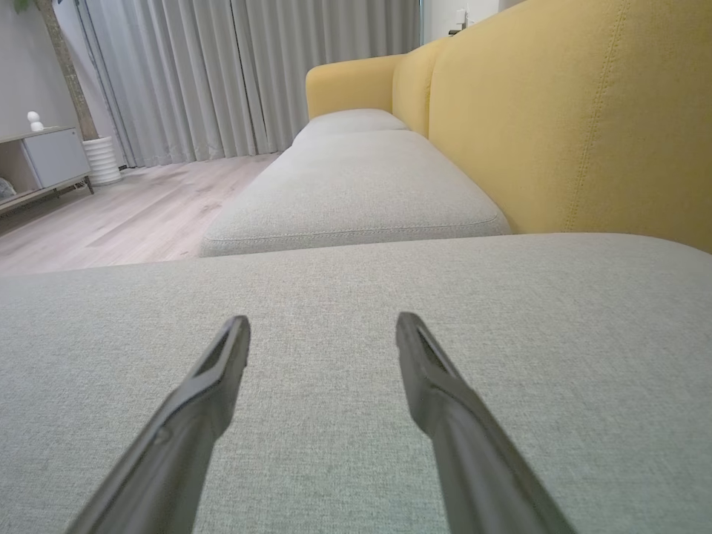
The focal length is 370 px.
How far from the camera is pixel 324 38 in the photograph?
3.293m

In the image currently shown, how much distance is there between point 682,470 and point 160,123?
4192 mm

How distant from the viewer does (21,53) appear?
2437 mm

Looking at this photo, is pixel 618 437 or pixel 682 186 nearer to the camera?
pixel 618 437

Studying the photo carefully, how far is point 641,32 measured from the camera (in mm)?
481

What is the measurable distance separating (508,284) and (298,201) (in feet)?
1.478

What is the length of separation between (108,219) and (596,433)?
2.396 m

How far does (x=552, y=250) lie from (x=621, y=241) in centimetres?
9.8

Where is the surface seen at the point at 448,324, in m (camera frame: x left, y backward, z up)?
(-0.068, -0.277, -0.043)

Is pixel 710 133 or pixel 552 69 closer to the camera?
pixel 710 133

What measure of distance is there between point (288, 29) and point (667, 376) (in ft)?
12.381

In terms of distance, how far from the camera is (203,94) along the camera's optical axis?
11.210 feet

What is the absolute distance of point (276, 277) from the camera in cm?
36.2

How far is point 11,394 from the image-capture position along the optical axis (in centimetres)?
22.4

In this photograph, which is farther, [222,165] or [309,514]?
[222,165]

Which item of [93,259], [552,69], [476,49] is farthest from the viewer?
[93,259]

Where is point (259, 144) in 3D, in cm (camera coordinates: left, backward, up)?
(94.9, -361.5, 120.5)

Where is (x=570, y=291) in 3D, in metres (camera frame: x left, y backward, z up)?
(-0.176, -0.318, -0.021)

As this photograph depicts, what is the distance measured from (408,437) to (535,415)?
7.2 centimetres

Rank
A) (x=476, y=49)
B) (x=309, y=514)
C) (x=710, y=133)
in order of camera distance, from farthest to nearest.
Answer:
(x=476, y=49)
(x=710, y=133)
(x=309, y=514)

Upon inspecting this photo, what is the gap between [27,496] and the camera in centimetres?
16.1

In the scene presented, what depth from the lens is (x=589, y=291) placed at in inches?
12.50

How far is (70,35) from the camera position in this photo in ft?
9.828
